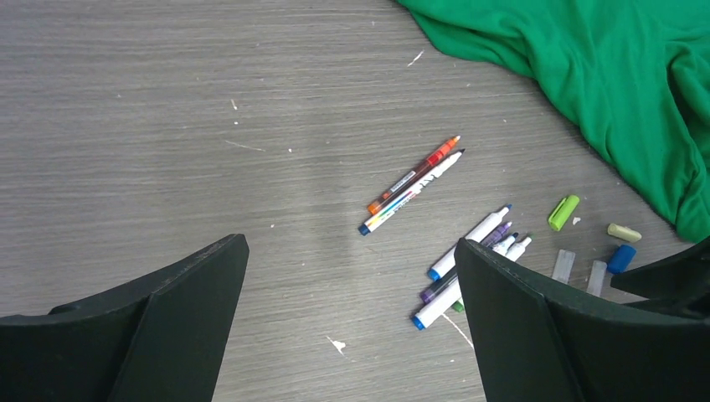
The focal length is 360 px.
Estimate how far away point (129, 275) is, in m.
0.314
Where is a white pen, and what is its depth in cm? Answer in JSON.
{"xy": [376, 221], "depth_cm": 34.0}
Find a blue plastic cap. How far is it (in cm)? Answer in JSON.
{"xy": [625, 255], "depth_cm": 37.4}
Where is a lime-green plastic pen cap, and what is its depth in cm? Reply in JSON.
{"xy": [563, 211], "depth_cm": 37.1}
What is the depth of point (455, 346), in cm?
35.3
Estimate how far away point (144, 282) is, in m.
0.094
